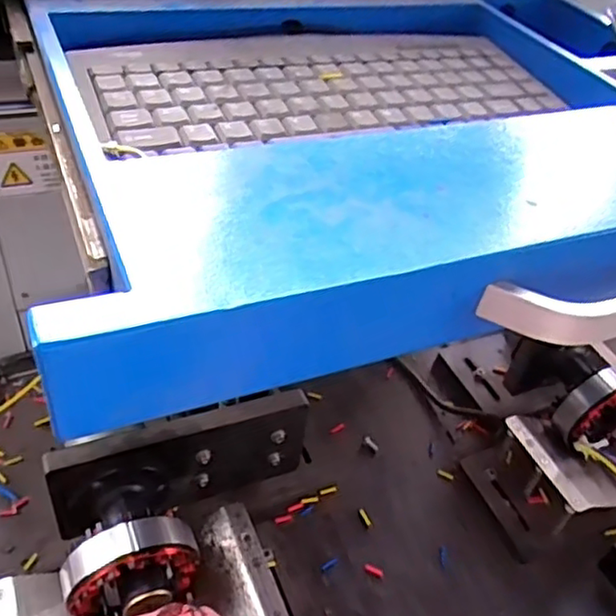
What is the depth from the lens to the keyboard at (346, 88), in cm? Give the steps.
Opposite edges: (87, 104), (525, 69)
Real span across the line of sight ≈ 26.8 cm
Apparent span = √((525 − 87)² + (104 − 69)²) = 439 px
Focal length ≈ 640 px
Distance from the camera = focal length × real span ÷ apparent span = 640 × 26.8 ÷ 439 = 39.1 cm
